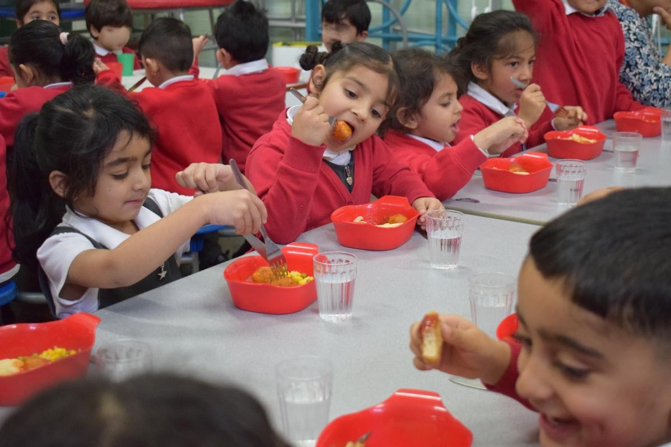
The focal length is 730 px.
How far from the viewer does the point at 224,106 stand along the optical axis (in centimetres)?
342

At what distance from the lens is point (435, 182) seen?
7.20 feet

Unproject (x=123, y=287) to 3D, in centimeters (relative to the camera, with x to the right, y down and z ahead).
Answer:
(-50, 15, 171)

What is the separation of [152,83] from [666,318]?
313 centimetres

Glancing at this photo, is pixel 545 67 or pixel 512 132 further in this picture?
pixel 545 67

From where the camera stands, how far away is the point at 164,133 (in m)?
2.95

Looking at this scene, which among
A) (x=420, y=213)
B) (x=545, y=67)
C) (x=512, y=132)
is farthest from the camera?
(x=545, y=67)

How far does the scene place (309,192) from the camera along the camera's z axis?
1.78 meters

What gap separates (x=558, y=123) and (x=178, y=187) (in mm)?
1523

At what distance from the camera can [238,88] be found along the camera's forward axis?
3.42 meters

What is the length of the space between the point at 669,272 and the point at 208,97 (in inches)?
103

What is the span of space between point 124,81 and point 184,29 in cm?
75

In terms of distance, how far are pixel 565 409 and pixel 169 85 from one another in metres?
2.57

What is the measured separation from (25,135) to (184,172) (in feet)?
1.26

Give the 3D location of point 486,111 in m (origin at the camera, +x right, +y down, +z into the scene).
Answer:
(0.57, -0.43, 2.77)

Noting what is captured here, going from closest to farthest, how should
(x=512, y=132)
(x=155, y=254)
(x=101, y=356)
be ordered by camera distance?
(x=101, y=356) → (x=155, y=254) → (x=512, y=132)

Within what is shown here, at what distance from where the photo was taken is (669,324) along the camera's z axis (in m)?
0.75

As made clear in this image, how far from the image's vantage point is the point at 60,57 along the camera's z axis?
9.95 ft

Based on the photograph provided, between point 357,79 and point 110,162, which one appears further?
point 357,79

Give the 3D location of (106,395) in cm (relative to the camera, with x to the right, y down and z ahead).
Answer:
(-13, 10, 42)

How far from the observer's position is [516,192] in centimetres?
223

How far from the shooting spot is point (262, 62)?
11.7 ft
